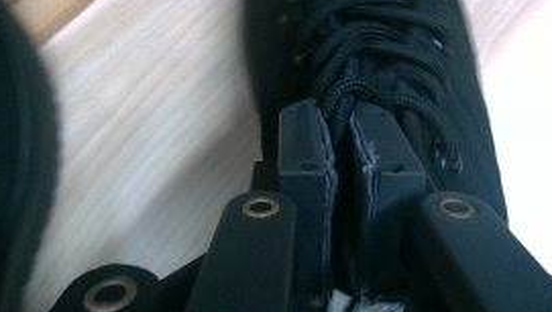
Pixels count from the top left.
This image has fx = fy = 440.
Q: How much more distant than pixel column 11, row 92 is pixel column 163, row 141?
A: 32 millimetres
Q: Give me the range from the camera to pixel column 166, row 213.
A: 207 millimetres
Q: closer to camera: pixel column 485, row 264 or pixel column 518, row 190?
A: pixel column 485, row 264
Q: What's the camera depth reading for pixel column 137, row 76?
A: 220 millimetres
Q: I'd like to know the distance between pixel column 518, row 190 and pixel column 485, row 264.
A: 163 millimetres
